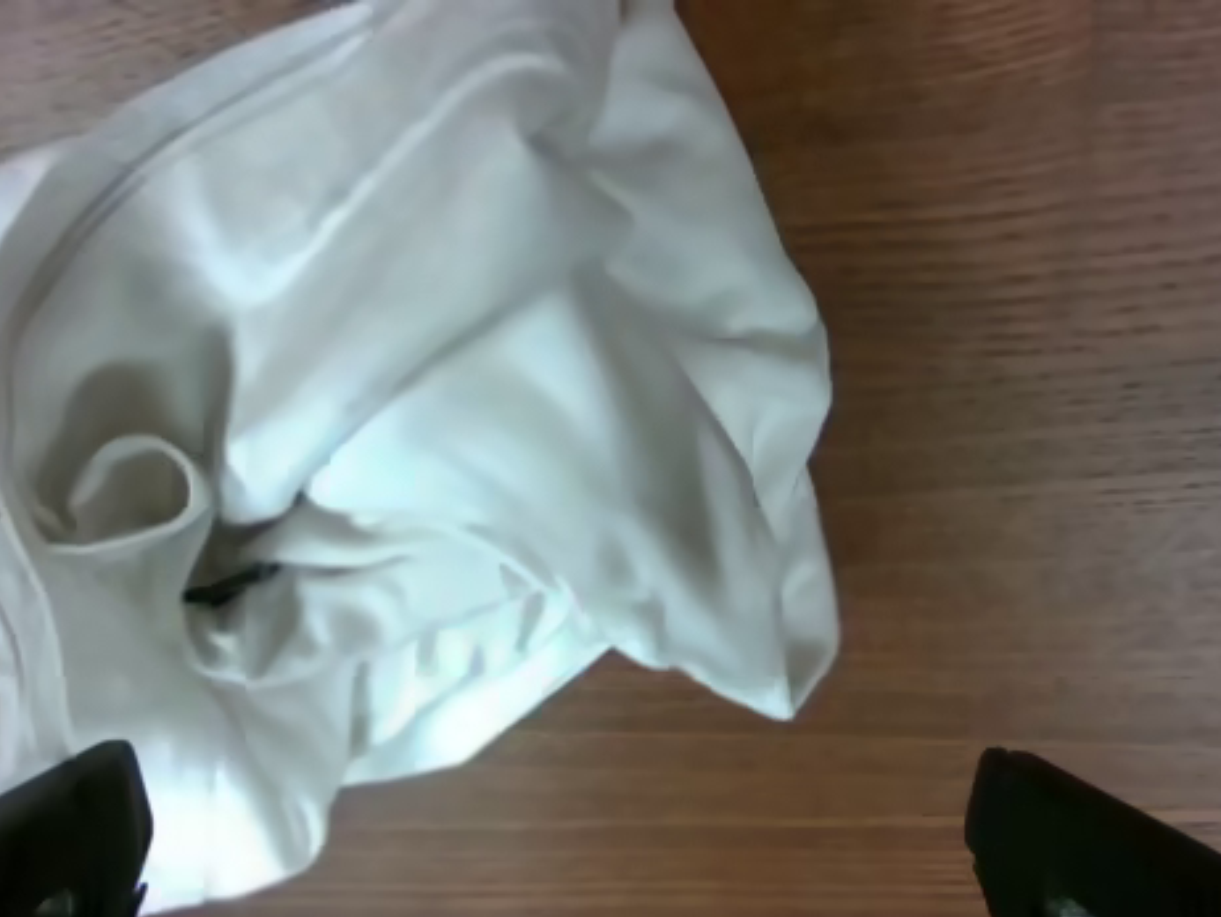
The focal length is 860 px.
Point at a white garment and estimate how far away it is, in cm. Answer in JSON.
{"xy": [363, 329], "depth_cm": 16.4}
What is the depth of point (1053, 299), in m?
0.162
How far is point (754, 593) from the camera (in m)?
0.167
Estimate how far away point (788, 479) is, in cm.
17.4
